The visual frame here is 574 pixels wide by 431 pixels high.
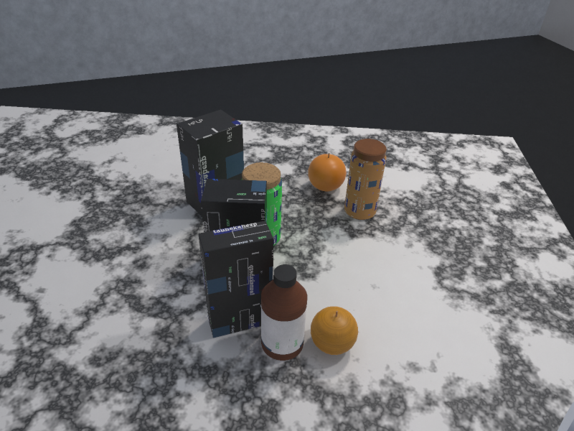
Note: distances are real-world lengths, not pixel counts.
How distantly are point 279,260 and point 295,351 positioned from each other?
20.0cm

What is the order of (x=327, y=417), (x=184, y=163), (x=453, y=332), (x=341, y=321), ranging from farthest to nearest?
(x=184, y=163) > (x=453, y=332) > (x=341, y=321) > (x=327, y=417)

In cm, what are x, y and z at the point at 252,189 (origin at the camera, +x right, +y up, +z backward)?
(-5.4, 3.9, -73.2)

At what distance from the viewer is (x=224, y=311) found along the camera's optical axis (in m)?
0.68

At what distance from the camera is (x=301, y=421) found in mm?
613

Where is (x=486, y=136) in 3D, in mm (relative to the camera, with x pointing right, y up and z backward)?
(506, 200, -1209)

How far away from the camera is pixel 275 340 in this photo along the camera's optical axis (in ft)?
2.15

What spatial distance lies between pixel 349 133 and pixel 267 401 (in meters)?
0.75

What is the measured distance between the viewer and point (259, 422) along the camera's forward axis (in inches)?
24.04

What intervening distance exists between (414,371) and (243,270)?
283 millimetres

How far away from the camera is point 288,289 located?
614 millimetres

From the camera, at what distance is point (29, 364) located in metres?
0.67

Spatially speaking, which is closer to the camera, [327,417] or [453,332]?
[327,417]

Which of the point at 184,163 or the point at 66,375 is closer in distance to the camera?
the point at 66,375

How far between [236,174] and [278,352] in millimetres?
374

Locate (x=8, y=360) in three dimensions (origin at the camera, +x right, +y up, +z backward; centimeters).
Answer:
(-39.1, -20.4, -66.8)

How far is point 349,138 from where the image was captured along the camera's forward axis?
1183 mm

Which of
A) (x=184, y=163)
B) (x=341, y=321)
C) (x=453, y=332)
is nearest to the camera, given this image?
(x=341, y=321)

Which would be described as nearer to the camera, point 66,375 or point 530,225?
point 66,375

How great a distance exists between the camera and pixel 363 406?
632 mm

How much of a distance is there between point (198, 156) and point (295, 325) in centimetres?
35.8

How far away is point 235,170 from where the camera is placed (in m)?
0.91

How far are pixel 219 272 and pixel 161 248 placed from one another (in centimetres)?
26.6
